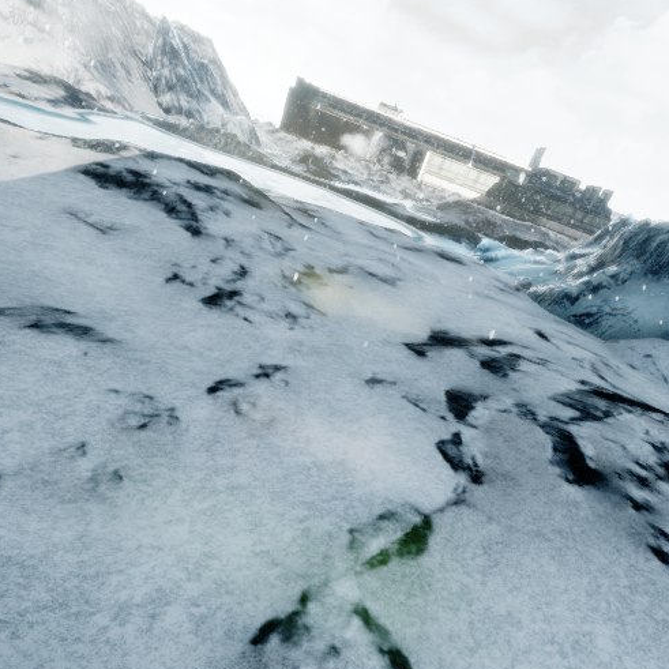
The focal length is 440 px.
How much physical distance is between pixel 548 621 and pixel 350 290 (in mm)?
5837

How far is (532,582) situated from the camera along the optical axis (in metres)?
2.79

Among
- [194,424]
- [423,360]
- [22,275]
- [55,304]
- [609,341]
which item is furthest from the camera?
[609,341]

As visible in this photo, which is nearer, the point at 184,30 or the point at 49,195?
the point at 49,195

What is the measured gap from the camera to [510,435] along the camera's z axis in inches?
167

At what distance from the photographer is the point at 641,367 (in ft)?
30.1

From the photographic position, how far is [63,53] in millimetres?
22746

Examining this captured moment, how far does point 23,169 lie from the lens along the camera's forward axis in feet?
23.9

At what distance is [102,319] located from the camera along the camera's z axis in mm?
4265

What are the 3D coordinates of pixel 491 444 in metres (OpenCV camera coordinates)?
(1.48, 1.05, 4.02)

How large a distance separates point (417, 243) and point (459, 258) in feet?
4.78

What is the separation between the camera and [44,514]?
2116mm

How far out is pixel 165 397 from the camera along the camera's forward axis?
330cm

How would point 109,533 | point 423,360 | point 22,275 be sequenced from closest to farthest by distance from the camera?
point 109,533 < point 22,275 < point 423,360

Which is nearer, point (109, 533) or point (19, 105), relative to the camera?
point (109, 533)

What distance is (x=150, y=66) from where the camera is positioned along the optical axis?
30.1 m

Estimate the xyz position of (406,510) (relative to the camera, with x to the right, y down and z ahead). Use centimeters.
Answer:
(51, 124, 298)

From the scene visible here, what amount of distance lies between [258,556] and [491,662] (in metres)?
1.37

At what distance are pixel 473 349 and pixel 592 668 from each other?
4.42m

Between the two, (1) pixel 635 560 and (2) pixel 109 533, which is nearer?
(2) pixel 109 533

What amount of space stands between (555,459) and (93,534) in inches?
150

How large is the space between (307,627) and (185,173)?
966 cm

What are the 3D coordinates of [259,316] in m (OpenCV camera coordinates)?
(-0.89, -0.20, 5.29)
